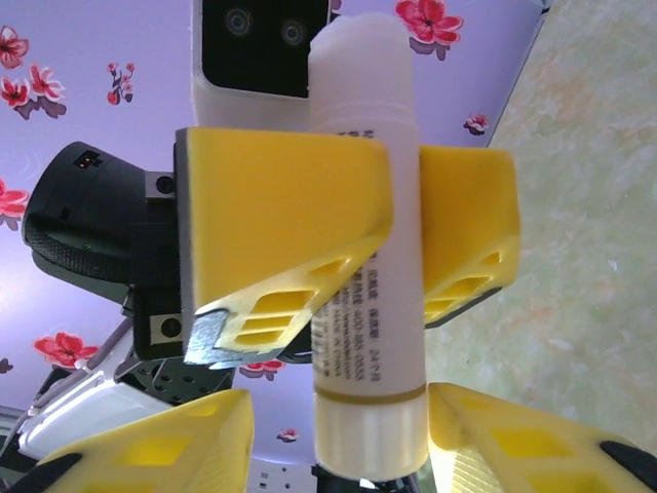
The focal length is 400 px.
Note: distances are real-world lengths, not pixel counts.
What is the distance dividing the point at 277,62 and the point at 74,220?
0.362ft

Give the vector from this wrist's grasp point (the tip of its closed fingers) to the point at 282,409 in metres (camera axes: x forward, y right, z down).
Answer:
(0.731, -0.102, 0.298)

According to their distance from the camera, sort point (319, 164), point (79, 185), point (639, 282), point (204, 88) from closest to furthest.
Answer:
point (319, 164) < point (204, 88) < point (79, 185) < point (639, 282)

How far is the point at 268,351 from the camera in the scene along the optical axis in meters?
0.10

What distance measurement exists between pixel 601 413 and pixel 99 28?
0.79 meters

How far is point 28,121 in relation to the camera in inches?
24.58

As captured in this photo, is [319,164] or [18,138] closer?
[319,164]

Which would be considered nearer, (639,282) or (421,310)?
(421,310)

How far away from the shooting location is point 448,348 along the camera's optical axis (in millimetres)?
559

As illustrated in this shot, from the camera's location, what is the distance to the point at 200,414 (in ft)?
0.25

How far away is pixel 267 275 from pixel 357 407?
34 millimetres

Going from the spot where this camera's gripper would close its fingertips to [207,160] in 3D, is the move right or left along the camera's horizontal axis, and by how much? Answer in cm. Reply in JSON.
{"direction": "left", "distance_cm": 2.2}

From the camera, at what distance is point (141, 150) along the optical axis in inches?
25.83

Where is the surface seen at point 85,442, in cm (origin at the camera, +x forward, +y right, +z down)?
(6.8, -4.2, 3.4)

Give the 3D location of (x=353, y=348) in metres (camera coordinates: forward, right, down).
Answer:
(0.078, 0.004, 0.020)

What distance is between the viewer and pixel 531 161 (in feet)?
1.68

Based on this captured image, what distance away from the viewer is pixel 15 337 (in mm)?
719

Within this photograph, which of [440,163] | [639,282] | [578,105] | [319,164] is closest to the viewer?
[319,164]

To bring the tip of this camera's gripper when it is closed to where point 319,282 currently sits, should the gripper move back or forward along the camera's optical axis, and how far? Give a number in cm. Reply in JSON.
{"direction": "back", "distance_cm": 2.4}

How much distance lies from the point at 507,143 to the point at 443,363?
0.33m

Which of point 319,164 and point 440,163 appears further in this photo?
point 440,163

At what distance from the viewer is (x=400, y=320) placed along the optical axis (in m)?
0.08

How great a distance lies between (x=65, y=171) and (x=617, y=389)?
401mm

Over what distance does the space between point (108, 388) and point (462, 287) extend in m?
0.26

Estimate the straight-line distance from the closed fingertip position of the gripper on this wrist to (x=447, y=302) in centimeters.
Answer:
3.6

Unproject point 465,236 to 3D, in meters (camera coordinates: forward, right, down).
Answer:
(0.077, 0.026, -0.002)

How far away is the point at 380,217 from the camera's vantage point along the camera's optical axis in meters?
0.06
